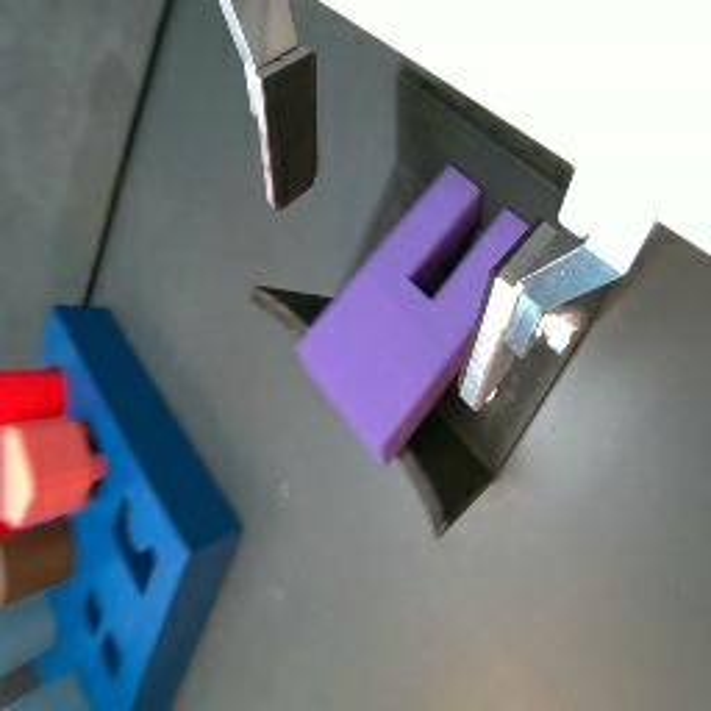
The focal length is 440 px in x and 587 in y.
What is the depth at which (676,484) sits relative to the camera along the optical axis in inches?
7.18

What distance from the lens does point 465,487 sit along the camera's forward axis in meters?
0.187

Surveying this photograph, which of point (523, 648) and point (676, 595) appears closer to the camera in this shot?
point (676, 595)

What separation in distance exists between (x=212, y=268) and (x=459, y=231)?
0.205 metres

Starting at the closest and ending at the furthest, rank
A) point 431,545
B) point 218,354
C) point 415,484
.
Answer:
point 415,484 → point 431,545 → point 218,354

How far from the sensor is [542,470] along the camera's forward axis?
21.1cm

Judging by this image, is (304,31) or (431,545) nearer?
(431,545)

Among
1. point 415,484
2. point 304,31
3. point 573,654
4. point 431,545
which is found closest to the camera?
point 415,484

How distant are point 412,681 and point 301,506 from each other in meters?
0.104

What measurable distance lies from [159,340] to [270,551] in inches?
6.71

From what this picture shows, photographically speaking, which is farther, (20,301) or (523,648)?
(20,301)

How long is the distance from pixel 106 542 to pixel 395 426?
27.7 centimetres

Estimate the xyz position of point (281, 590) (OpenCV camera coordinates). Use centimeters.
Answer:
(-4.6, 12.2, 30.3)

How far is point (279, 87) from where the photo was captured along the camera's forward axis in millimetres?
133

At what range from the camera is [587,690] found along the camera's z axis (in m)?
0.202

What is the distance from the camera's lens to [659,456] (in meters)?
0.185

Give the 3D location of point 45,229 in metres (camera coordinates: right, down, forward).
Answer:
(-0.280, -0.091, 0.401)

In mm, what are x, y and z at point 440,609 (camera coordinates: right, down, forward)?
(52, 105, 240)

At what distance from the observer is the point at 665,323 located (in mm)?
184

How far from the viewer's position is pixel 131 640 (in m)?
0.317

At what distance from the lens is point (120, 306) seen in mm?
407

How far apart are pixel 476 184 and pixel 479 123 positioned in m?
0.022

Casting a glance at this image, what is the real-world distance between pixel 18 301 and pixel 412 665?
0.434 m
